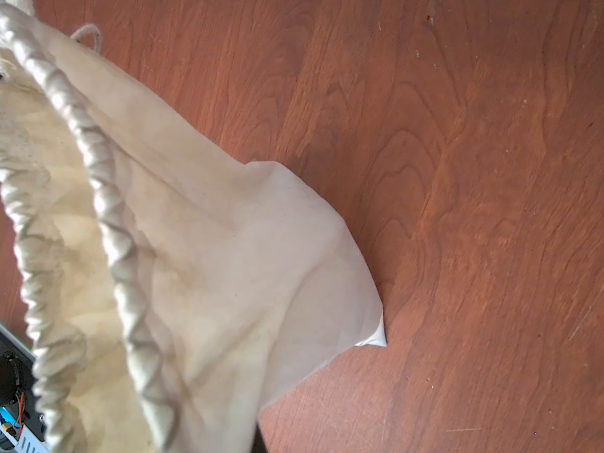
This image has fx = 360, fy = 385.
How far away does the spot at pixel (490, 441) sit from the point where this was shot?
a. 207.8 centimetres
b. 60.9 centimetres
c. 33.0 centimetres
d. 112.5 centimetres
c

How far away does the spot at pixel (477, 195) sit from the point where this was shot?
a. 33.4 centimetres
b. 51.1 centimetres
a

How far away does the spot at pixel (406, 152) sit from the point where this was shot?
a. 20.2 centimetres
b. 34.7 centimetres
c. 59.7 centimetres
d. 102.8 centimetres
b

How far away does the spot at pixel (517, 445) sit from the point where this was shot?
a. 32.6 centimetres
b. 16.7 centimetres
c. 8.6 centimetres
a

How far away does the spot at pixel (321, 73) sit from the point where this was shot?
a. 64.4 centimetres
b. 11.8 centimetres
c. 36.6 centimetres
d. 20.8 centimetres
c

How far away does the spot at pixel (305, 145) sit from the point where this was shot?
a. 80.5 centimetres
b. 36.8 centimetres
b

